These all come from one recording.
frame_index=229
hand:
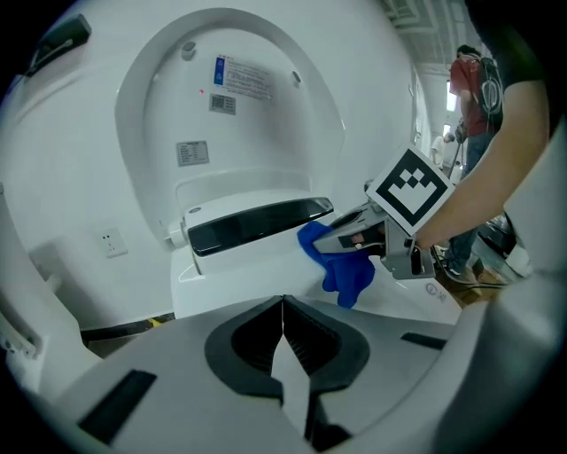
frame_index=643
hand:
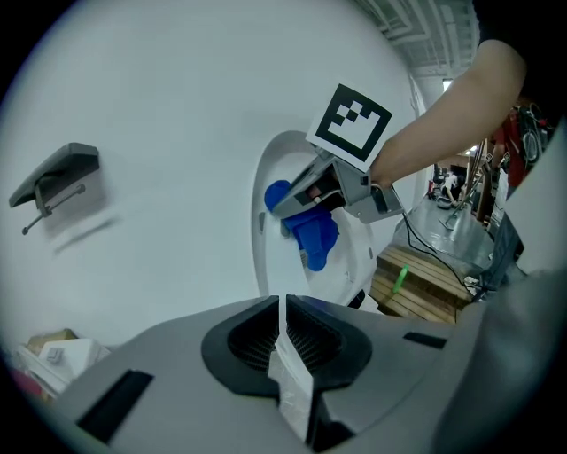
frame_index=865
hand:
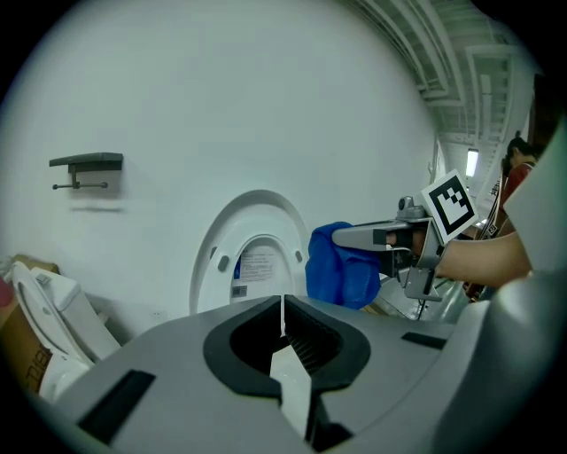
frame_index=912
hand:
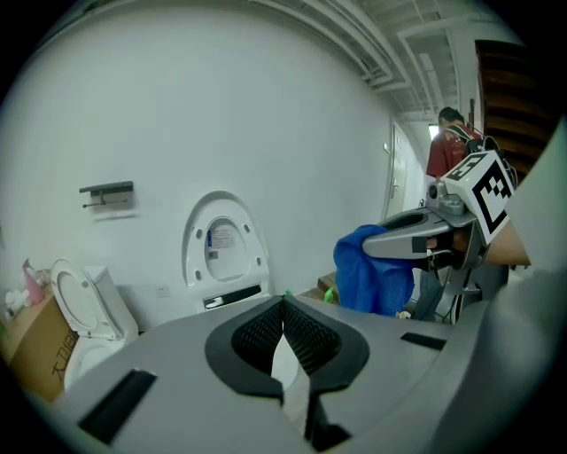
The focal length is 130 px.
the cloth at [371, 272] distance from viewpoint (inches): 5.9
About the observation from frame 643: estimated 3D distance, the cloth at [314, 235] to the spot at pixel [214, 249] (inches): 8.6
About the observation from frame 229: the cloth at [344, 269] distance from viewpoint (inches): 7.5
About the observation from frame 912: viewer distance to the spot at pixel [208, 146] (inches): 23.2
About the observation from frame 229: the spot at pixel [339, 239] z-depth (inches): 6.7
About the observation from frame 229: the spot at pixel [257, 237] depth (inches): 7.3
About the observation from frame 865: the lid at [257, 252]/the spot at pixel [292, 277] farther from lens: spot at pixel [292, 277]
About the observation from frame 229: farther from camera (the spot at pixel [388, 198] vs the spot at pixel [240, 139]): spot at pixel [240, 139]
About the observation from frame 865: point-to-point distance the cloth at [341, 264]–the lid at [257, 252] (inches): 11.3
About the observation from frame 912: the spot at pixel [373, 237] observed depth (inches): 5.6
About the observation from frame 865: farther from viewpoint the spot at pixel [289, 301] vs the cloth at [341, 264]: cloth at [341, 264]
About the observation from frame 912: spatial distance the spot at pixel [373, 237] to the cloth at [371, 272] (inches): 1.8
